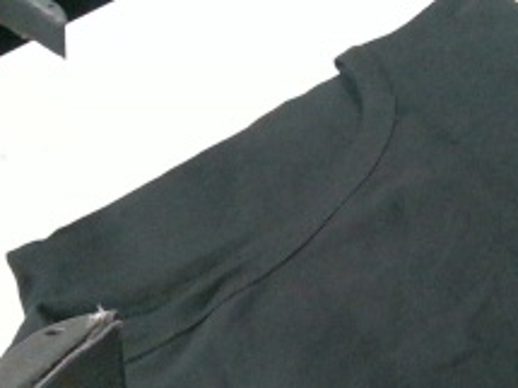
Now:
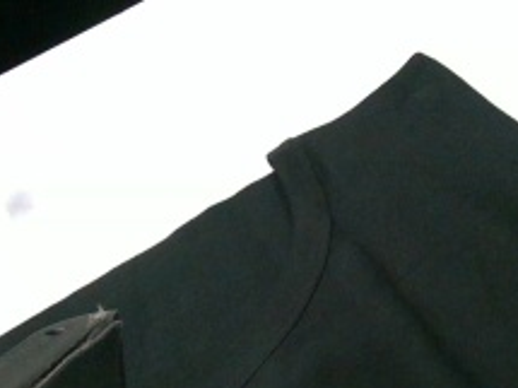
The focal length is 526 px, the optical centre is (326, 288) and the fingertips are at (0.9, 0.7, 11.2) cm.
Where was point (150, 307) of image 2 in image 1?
[239, 175]
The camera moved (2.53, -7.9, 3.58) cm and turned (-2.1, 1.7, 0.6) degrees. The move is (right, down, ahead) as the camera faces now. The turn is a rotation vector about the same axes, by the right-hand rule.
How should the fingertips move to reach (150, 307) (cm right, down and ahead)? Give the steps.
Match in image 1: (239, 175)
Lens distortion: small
Without the rotation = (239, 175) rotated by (2.1, -1.7, -0.6) degrees = (221, 155)
Parallax in y = 155 - 307 = -152 px
Pixels from centre = 155 - 288 = -133 px
Depth = (focal length * move down - pixels from centre * move ahead) / parallax = (526 * (-7.9) - (-133) * 3.58) / (-152) = (-4155.4 - (-476.14)) / (-152) = -3679.26 / (-152) = 24.2 cm
Right of the camera = (x - centre x) * depth / focal length = (150 - 326) * 24.2 / 526 = -8.1 cm
Down from the camera = (y - centre y) * depth / focal length = (307 - 288) * 24.2 / 526 = 0.9 cm
Offset = (right, down, depth) - fingertips = (-8.1, 0.9, 24.2) - (0.9, 0.7, 11.2) = (-9.0, 0.2, 13.0) cm
If I closed now, would that point be between the fingertips? no
